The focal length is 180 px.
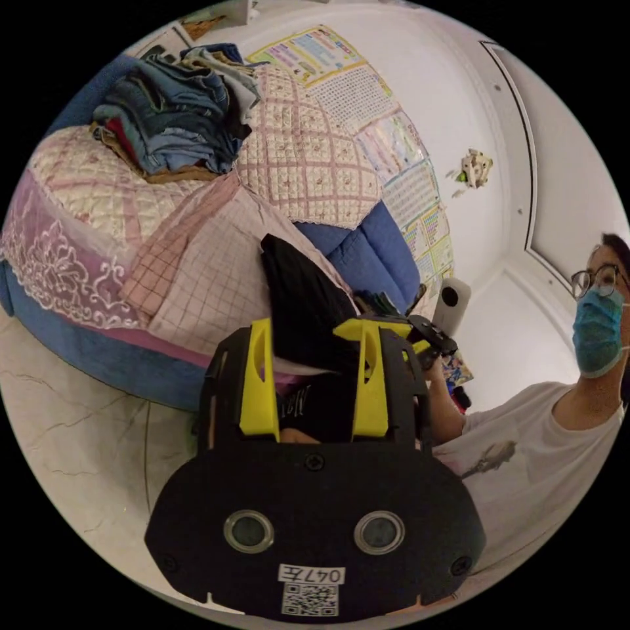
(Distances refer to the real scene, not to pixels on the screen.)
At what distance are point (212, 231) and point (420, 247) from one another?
241.1 cm

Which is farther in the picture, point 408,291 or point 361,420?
point 408,291

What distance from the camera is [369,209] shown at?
1.202 m

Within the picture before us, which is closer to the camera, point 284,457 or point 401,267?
point 284,457

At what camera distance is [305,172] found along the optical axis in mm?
849

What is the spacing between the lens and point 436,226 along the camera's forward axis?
1.892 metres

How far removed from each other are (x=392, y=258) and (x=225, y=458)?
5.804 feet

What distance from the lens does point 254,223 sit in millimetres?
677

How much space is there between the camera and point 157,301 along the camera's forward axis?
217 mm

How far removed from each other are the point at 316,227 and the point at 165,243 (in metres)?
0.987

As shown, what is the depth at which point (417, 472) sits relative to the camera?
42mm

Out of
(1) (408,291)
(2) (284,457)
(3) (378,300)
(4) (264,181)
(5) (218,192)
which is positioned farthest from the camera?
(1) (408,291)

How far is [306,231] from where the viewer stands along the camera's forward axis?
1077 mm

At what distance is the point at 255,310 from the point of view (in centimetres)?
38.0

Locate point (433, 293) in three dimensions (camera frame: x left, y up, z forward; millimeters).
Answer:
(-1880, 460, 2677)

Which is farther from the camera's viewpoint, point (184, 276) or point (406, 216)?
point (406, 216)

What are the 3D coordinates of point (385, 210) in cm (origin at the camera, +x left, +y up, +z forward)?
(-54.9, 90.9, 130.7)

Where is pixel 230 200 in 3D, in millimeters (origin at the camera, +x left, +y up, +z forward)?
(354, 483, 597)

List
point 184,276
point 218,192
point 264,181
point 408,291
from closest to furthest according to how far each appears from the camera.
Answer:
point 184,276 < point 218,192 < point 264,181 < point 408,291

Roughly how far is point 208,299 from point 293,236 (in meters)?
0.819

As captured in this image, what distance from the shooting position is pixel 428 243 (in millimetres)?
2048

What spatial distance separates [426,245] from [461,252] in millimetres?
815

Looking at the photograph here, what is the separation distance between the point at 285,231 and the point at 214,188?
450mm
